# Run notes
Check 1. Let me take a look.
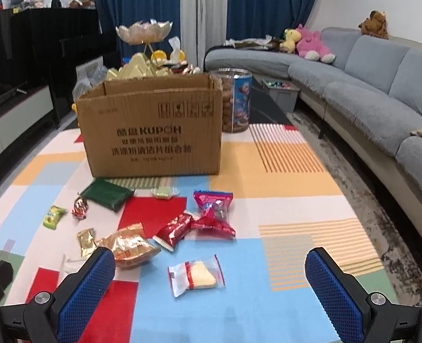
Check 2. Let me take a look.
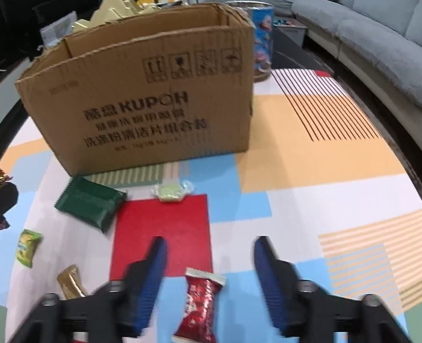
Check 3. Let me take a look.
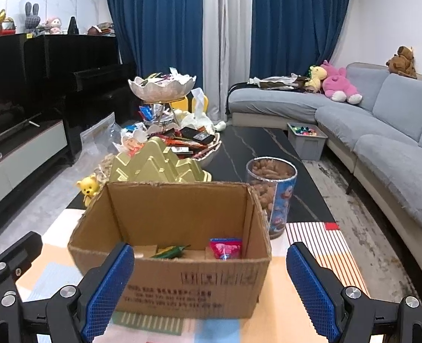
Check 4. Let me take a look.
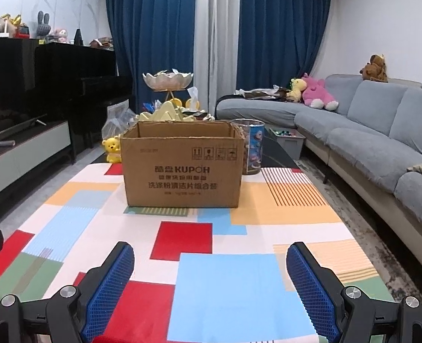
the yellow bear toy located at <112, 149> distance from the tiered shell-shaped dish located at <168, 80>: 32 cm
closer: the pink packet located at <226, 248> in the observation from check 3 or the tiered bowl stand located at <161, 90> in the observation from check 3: the pink packet
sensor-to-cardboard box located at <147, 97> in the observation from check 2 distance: 20 cm
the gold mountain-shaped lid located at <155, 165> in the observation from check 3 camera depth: 39 cm
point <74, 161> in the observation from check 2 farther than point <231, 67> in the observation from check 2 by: 6 cm
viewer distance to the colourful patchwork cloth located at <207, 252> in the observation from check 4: 35 cm
